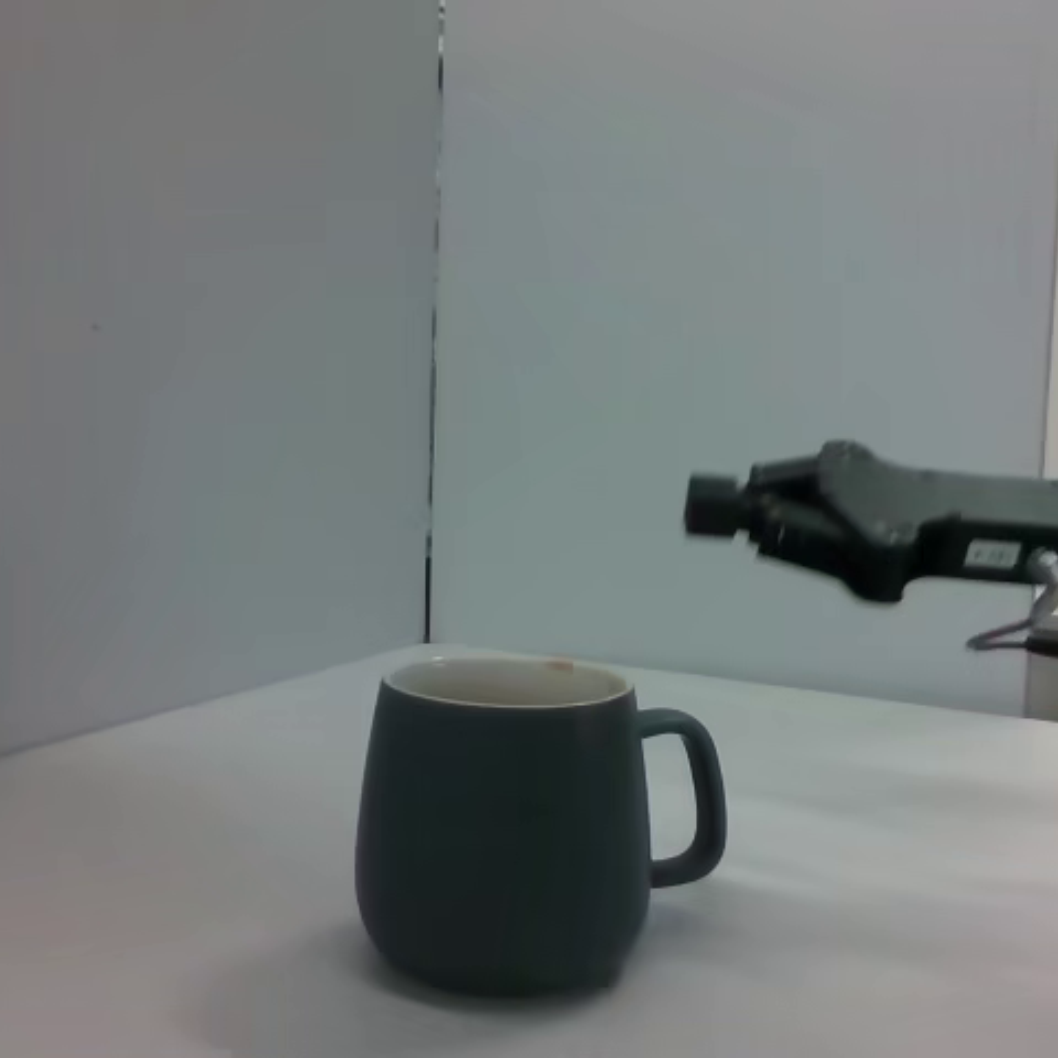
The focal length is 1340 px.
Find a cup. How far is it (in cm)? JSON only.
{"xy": [508, 869], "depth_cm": 39.1}
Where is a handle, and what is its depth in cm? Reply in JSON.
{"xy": [691, 865], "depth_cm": 46.5}
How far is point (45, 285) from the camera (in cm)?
63.7
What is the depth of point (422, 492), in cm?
92.1
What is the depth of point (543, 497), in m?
0.89
